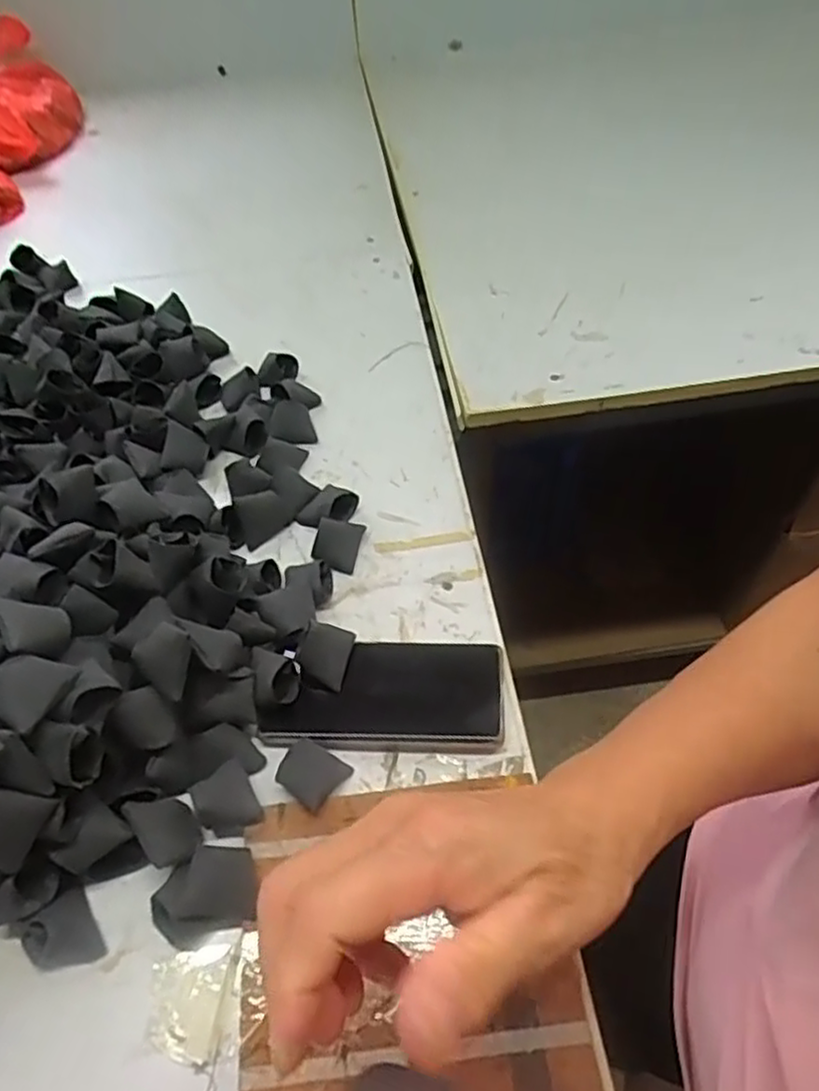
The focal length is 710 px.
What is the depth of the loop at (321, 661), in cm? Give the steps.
Opposite edges: (331, 625), (314, 684)
True size ≈ 4.1 cm
Size in pixels = sqrt((331 - 314)^2 + (684 - 625)^2) = 61 px
Depth = focal length * true size / size in pixels = 710 * 4.1 / 61 = 47.7 cm
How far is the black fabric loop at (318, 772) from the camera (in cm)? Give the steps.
Opposite edges: (287, 749), (333, 792)
True size ≈ 4.0 cm
Size in pixels = sqrt((333 - 287)^2 + (792 - 749)^2) = 63 px
Depth = focal length * true size / size in pixels = 710 * 4.0 / 63 = 45.1 cm
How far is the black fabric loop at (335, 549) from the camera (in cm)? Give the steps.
Opposite edges: (349, 522), (335, 571)
True size ≈ 4.0 cm
Size in pixels = sqrt((349 - 335)^2 + (571 - 522)^2) = 51 px
Depth = focal length * true size / size in pixels = 710 * 4.0 / 51 = 55.7 cm
